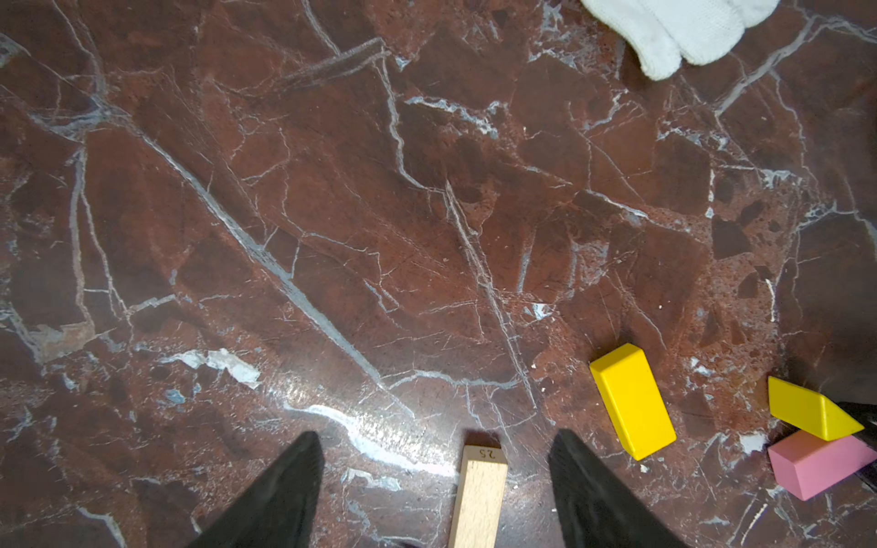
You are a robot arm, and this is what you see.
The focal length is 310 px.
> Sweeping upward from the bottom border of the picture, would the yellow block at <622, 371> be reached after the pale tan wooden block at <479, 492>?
yes
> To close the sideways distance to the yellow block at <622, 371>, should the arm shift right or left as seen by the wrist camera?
right
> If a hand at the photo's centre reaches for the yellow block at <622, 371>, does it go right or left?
right
